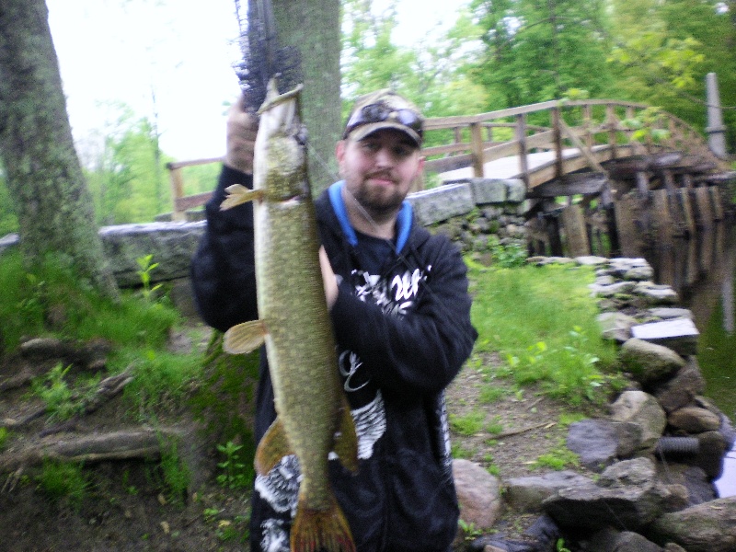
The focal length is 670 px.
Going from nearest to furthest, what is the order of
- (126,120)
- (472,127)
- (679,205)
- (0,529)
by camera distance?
1. (0,529)
2. (472,127)
3. (126,120)
4. (679,205)

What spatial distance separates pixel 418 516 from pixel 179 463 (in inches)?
77.4

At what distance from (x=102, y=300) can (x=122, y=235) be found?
967 mm

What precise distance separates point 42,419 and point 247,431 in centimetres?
111

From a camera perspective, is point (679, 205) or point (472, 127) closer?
point (472, 127)

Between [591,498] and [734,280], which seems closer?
[591,498]

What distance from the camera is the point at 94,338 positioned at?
4.13m

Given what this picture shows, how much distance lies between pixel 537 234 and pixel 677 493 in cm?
1021

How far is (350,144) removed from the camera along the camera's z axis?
2.17 meters

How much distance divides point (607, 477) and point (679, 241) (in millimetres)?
18653

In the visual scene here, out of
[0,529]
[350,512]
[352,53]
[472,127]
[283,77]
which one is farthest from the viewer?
[352,53]

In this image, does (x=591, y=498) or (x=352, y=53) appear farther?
(x=352, y=53)

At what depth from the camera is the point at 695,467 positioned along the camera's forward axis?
5.96m

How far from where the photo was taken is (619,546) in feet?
12.2

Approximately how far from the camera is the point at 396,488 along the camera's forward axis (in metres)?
2.03

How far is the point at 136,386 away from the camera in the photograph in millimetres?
3920

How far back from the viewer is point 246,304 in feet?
6.26

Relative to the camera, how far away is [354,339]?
1862mm

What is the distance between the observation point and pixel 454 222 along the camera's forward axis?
32.1 feet

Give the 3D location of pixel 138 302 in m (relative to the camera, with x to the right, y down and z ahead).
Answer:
(-1.62, 0.18, 4.75)

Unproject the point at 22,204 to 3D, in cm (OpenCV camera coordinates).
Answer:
(-221, -46, 430)

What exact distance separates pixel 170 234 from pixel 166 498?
2598 millimetres

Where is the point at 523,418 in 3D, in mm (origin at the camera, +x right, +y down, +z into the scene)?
(1196, 1090, 5160)
